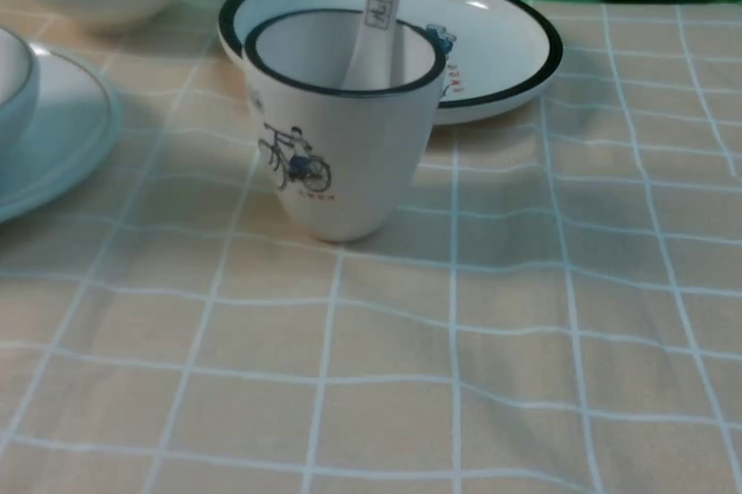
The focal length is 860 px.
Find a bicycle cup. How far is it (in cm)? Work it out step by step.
Position in the image: (340, 136)
Edges: (255, 125), (431, 125)
Size in pixels = 431 - 255 = 176 px
True size ~ 6.7 cm
Distance = focal length * true size / size in pixels = 860 * 6.7 / 176 = 32.7 cm
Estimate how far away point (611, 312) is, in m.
0.349
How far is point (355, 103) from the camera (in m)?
0.307
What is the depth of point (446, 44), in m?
0.514
